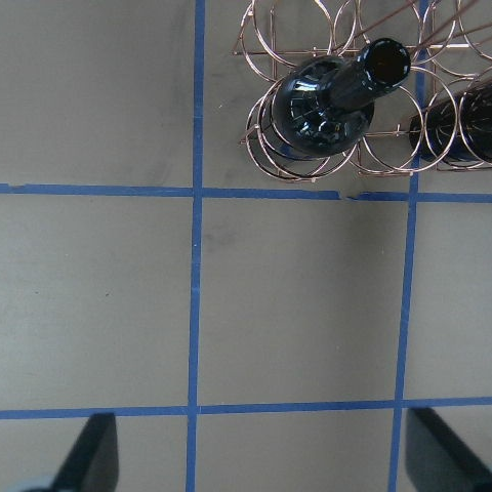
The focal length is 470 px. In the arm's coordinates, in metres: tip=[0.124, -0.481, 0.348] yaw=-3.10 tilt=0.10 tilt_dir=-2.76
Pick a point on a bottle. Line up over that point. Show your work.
Bottle: at (321, 110)
Going straight down, the gripper lands at: (204, 281)
Gap right in the picture ≈ 0.072 m
Gap up in the picture ≈ 0.139 m
Picture right, in the arm's axes = (cos(yaw), sin(yaw)) = (cos(-3.10), sin(-3.10)) = (-0.999, -0.042)
Picture up, in the arm's axes = (-sin(yaw), cos(yaw)) = (0.042, -0.999)
Move = gap right * picture right + gap up * picture up = 0.072 * (-0.999, -0.042) + 0.139 * (0.042, -0.999) = (-0.066, -0.142) m
Goal = tip + move = (0.124, -0.481) + (-0.066, -0.142) = (0.058, -0.623) m
Length of the move = sqrt((-0.066)^2 + (-0.142)^2) = 0.157 m
Lined up already (within 0.02 m)? 0.157 >= 0.02, so no
